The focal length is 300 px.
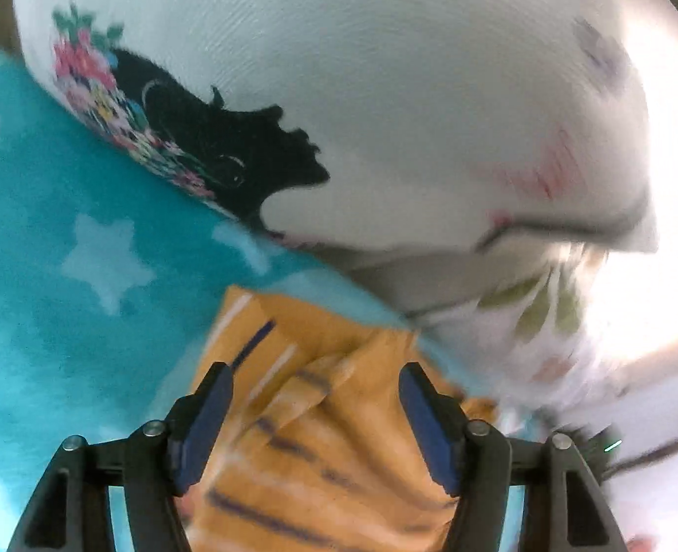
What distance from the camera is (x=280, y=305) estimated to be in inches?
7.17

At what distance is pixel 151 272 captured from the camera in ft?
0.47

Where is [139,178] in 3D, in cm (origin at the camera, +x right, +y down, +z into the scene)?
(-12.1, -6.1, 15.0)

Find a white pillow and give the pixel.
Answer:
(369, 80)

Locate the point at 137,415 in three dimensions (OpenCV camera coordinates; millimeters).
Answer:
(-97, 68, 113)

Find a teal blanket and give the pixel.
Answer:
(24, 253)

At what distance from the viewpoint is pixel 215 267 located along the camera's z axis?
173mm

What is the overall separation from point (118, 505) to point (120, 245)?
0.14 m

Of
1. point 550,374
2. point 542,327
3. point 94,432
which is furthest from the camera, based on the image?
point 550,374

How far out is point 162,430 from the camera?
0.06 m

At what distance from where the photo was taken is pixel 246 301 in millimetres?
170

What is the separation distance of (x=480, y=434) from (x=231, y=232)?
17.7 centimetres

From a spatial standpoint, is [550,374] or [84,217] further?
[550,374]

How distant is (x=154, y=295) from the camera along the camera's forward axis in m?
0.14

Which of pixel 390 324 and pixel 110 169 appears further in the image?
pixel 390 324

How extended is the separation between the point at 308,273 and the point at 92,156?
0.570 feet

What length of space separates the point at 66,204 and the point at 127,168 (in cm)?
4.6

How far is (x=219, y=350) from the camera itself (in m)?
0.15

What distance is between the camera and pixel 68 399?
3.54 inches

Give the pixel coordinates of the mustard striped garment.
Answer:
(320,450)
